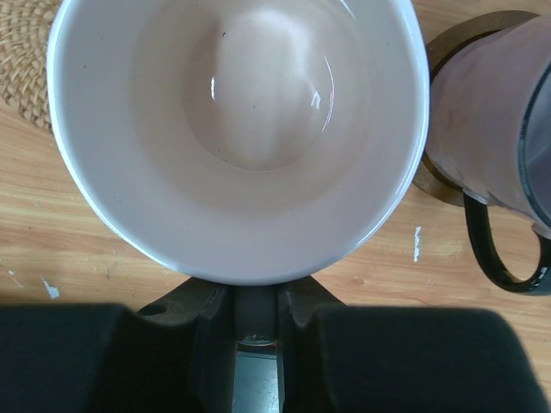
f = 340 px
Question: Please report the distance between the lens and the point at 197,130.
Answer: Roughly 14.8 cm.

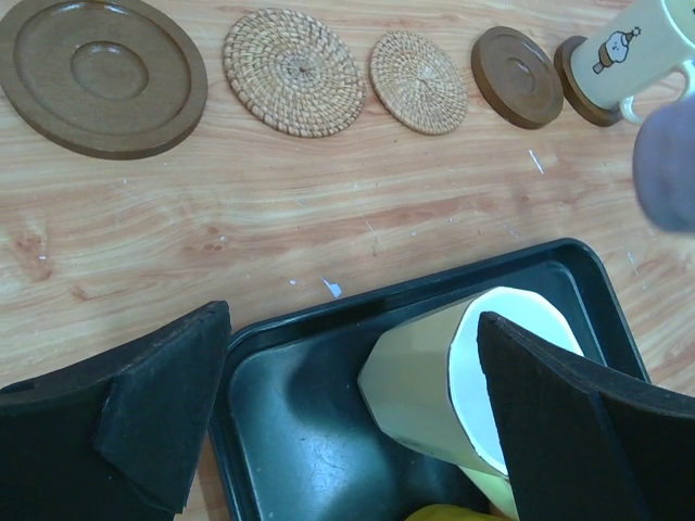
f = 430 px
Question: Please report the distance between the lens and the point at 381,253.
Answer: Roughly 30.4 cm.

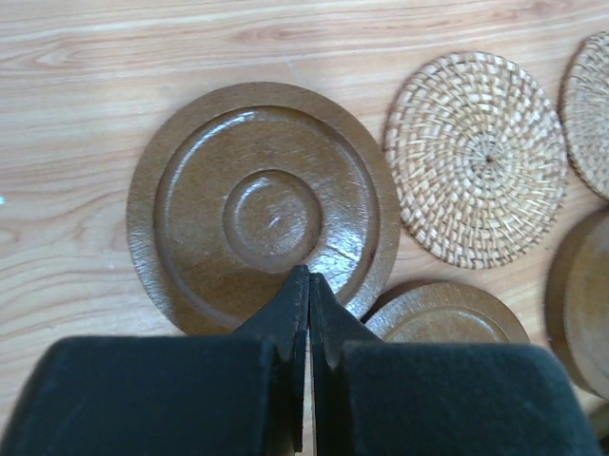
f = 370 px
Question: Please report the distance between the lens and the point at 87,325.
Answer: Roughly 13.7 cm.

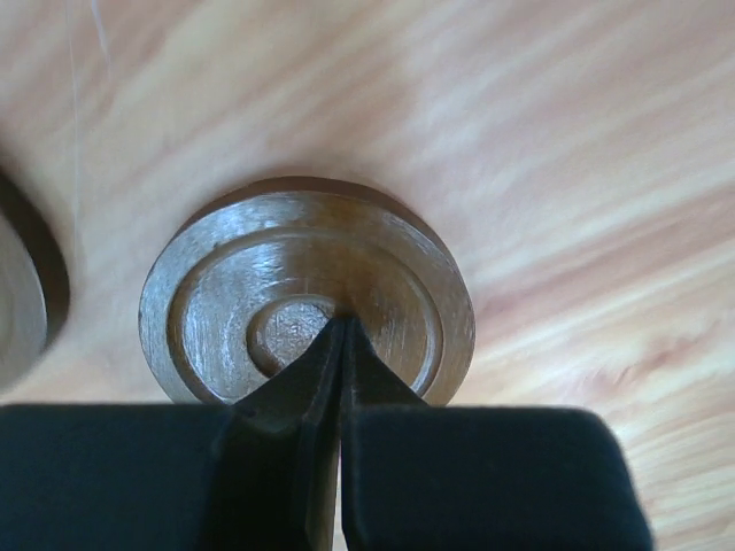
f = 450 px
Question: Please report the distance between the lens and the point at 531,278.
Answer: Roughly 14.7 cm.

